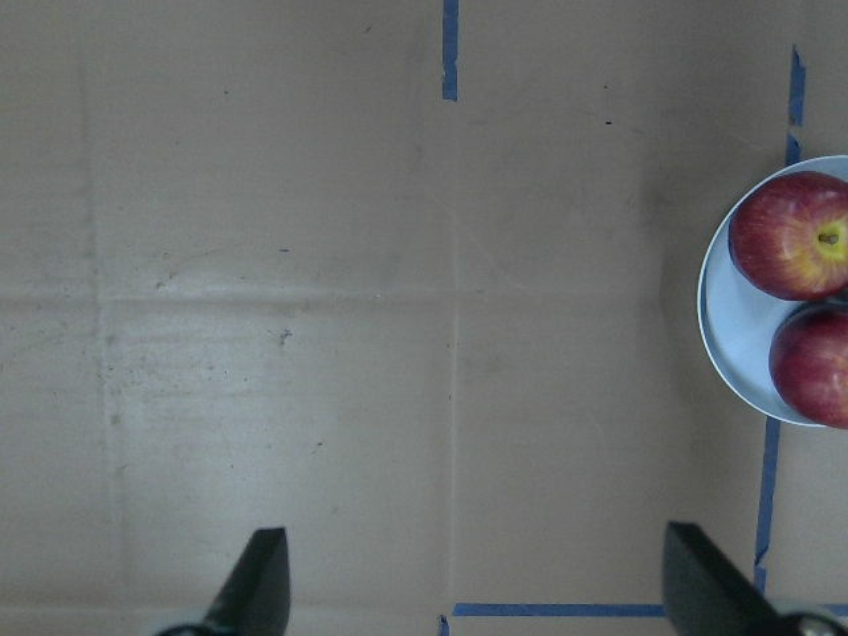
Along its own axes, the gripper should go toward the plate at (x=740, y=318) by 20.2cm right and 3.1cm up.
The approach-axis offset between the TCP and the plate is 27.0cm.
